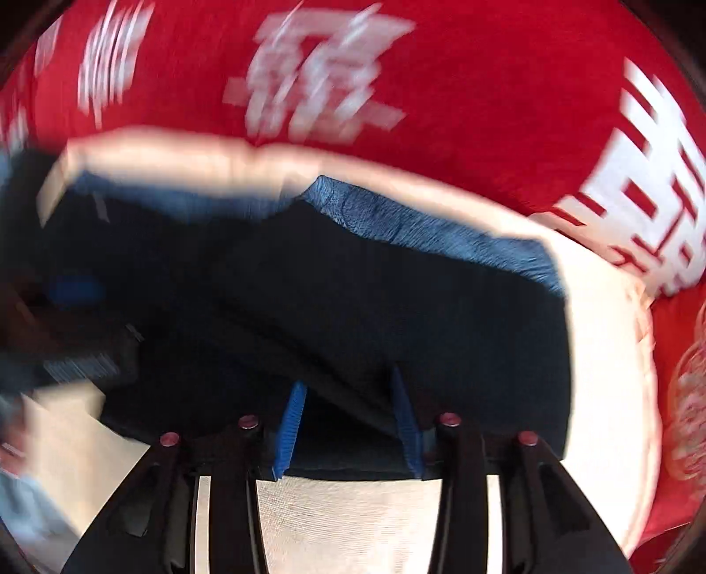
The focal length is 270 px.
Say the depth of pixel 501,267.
About 16.0 centimeters

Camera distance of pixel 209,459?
About 6.1 centimeters

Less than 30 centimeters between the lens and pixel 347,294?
Yes

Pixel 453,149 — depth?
About 19.3 centimeters

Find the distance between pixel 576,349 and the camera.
About 18.9 centimeters

